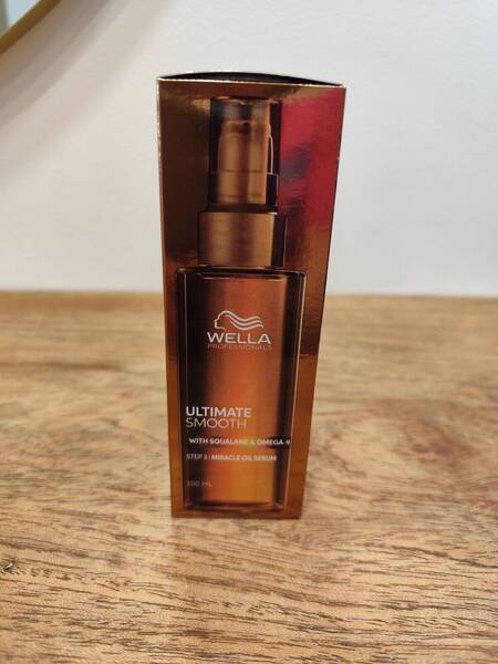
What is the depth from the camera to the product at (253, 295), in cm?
17.8
